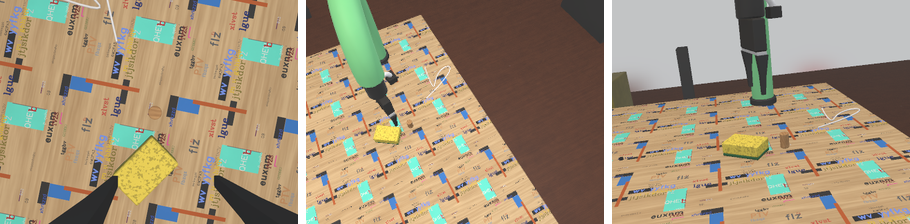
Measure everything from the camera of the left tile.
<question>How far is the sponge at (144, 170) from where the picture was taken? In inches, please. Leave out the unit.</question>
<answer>10</answer>
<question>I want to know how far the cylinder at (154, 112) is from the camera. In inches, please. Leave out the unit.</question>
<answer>10</answer>
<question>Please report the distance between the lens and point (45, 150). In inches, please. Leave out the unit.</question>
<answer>11</answer>
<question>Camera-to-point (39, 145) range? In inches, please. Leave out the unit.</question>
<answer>11</answer>
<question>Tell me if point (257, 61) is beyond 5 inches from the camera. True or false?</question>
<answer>True</answer>
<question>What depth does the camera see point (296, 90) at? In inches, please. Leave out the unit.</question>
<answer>11</answer>
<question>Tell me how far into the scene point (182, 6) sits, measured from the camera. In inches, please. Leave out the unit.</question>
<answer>11</answer>
